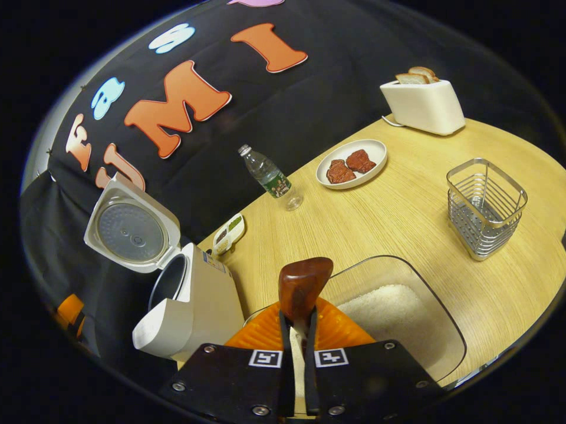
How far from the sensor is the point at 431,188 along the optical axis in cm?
26.6

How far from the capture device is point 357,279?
9.81 inches

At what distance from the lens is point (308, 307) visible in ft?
0.32

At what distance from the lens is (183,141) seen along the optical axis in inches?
22.82

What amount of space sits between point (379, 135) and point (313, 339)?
624 mm

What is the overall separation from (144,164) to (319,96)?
2.387 ft

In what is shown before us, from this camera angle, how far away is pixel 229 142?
62.0 centimetres

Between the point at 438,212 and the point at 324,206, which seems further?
the point at 324,206

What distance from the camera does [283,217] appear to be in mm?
523

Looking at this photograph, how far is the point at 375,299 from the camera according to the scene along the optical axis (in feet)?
0.68

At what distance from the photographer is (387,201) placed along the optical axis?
32.2 cm

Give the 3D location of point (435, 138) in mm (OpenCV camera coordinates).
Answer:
(376, -215, 325)

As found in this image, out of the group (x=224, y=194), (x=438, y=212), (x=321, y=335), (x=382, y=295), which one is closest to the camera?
(x=321, y=335)

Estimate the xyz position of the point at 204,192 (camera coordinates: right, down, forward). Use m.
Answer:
(-0.322, -0.092, 0.724)

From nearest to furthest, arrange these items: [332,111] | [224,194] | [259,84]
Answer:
[259,84] → [332,111] → [224,194]

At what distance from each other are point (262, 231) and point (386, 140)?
47.9cm

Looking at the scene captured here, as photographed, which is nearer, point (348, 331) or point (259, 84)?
point (348, 331)

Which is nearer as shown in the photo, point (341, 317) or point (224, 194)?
point (341, 317)

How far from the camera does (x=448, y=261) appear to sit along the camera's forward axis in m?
0.17

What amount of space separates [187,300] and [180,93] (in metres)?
0.69

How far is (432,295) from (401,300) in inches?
1.68

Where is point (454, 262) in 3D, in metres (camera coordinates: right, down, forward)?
(0.223, 0.075, 0.163)

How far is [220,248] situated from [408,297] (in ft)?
1.93
